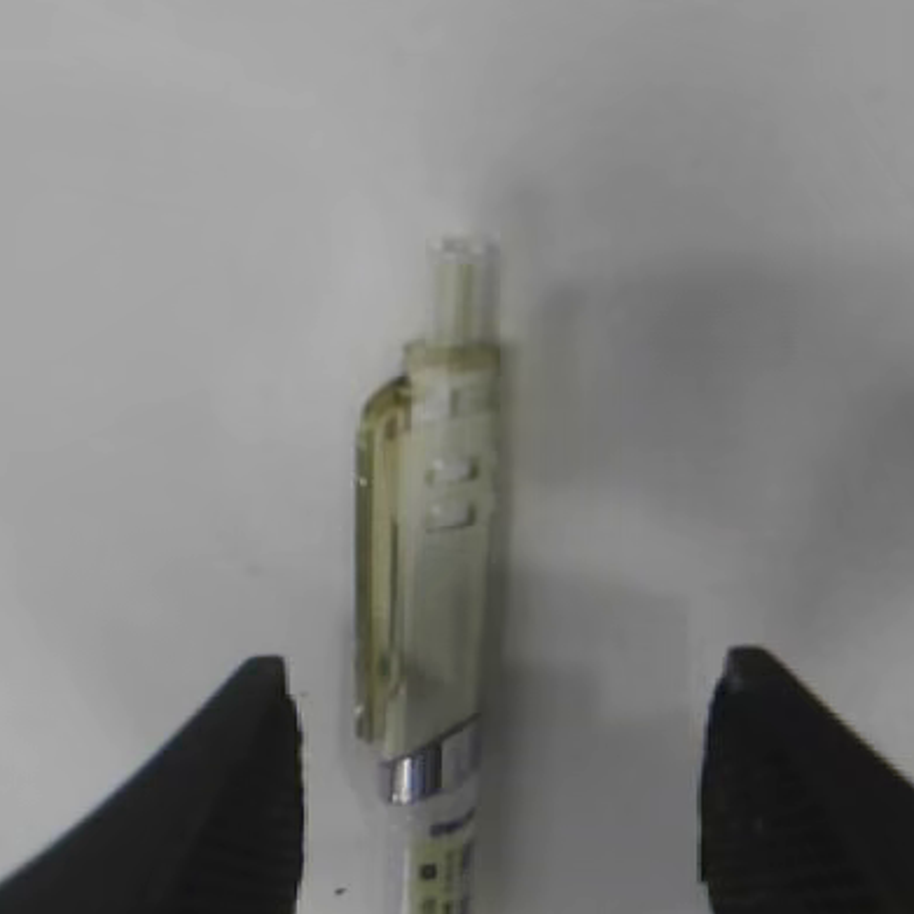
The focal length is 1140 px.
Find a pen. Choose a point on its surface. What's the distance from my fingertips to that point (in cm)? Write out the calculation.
Where the fingertips would meet: pixel (493, 685), depth ~ 12.1 cm
Pen: pixel (428, 697), depth ~ 13.0 cm
Forward = object depth - fingertip depth = 13.0 - 12.1 = 0.9 cm
Right of the fingertips ~ -0.7 cm
Down from the fingertips ~ 0.3 cm
Total distance = sqrt(forward**2 + right**2 + down**2) = sqrt(0.9**2 + (-0.7)**2 + 0.3**2) = 1.2 cm
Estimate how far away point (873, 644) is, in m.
0.131
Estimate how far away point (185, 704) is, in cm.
14.4
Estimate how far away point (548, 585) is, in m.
0.134
